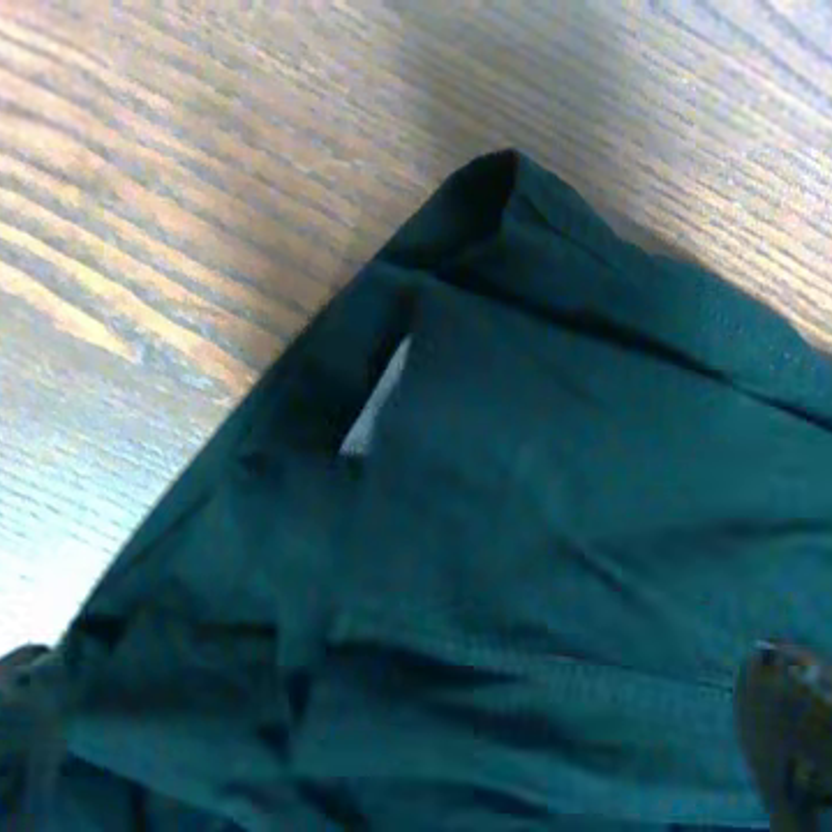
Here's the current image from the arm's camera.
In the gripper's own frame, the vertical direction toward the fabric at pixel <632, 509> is down.
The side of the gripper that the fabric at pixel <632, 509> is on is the right.
